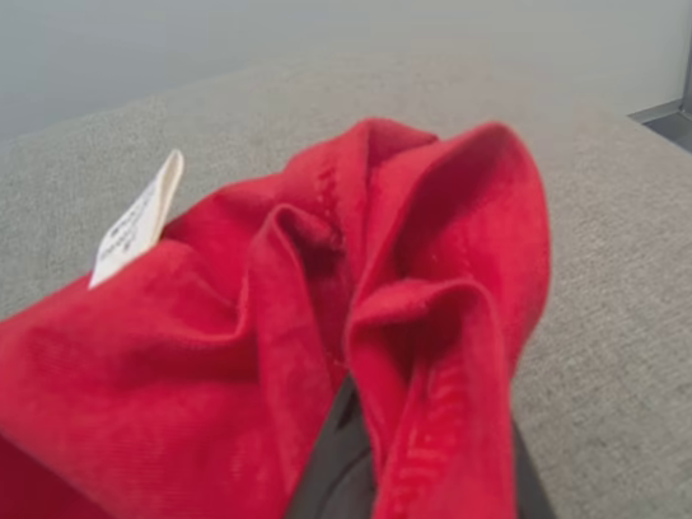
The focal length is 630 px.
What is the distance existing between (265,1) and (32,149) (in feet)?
1.150

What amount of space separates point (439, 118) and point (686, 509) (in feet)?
0.653

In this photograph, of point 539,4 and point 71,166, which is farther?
point 539,4

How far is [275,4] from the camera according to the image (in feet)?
2.025

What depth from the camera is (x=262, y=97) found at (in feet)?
1.096

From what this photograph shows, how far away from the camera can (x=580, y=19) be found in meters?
0.702

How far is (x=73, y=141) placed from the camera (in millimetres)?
329

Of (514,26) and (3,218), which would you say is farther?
(514,26)

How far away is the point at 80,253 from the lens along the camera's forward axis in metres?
0.234

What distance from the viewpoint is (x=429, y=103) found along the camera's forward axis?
29.9 cm

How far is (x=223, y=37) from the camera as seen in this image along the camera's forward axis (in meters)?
0.625

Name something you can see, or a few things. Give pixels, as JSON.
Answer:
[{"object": "jersey", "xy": [104, 403]}, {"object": "label", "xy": [139, 221]}]

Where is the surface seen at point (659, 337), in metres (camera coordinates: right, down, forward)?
(0.085, 0.021, 0.163)

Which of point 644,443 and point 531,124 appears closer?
point 644,443

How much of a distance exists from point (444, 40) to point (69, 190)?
22.5cm

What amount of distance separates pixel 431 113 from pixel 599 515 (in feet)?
0.665

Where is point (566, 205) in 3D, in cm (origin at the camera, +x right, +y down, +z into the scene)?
(7.7, -1.9, 21.6)

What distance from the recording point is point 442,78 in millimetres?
323
